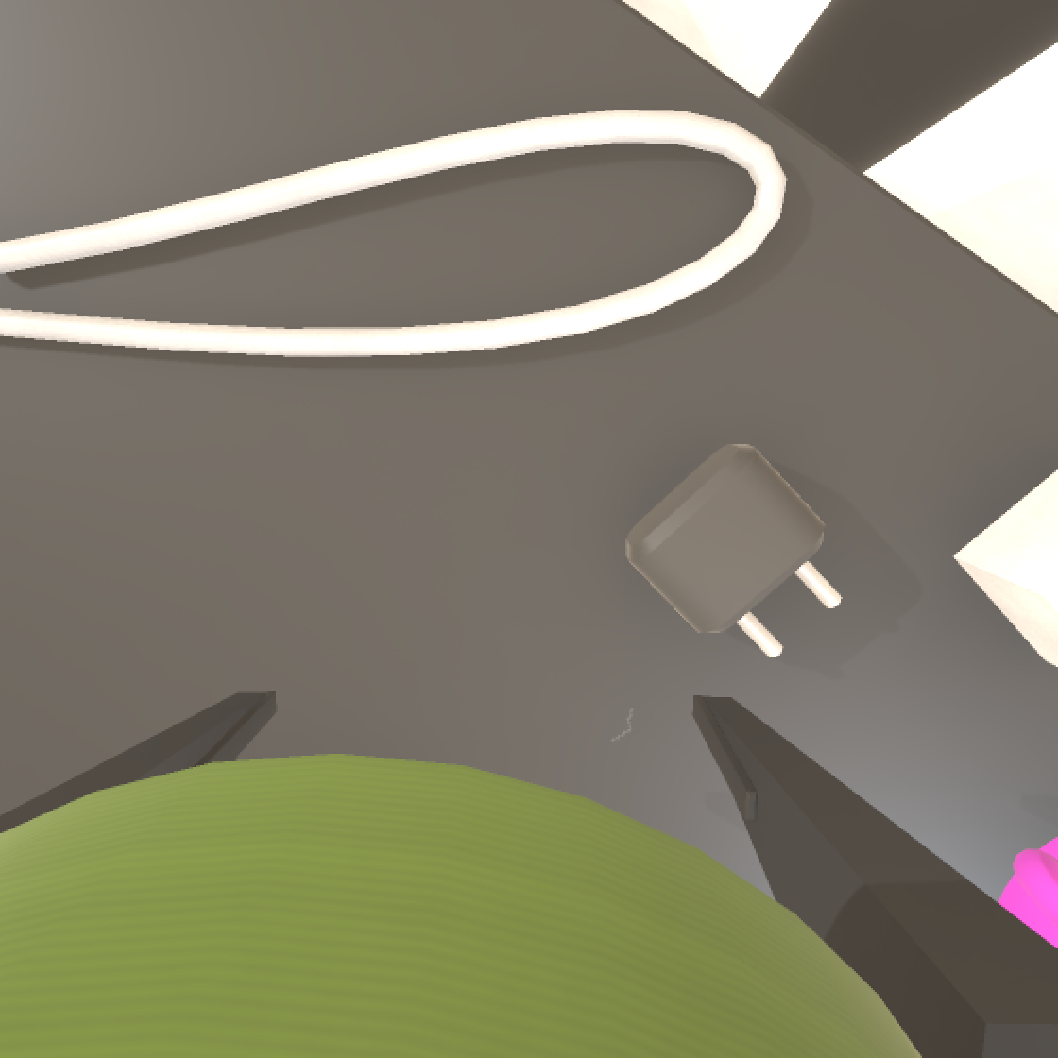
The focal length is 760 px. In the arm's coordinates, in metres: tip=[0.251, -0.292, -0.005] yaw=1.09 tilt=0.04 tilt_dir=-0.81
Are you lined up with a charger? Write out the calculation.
Charger: at (730, 543)
Going straight down, the gripper lands at: (505, 602)
Gap right in the picture ≈ 0.054 m
Gap up in the picture ≈ 0.022 m
Picture right, in the arm's axes = (cos(yaw), sin(yaw)) = (cos(1.09), sin(1.09)) = (0.462, 0.887)
Picture up, in the arm's axes = (-sin(yaw), cos(yaw)) = (-0.887, 0.462)
Move = gap right × picture right + gap up × picture up = 0.054 × (0.462, 0.887) + 0.022 × (-0.887, 0.462) = (0.005, 0.058) m
Goal = tip + move = (0.251, -0.292) + (0.005, 0.058) = (0.256, -0.234) m
Distance to move = √(0.005² + 0.058²) = 0.058 m
Lined up (within 0.02 m)? 0.058 ≥ 0.02, so no
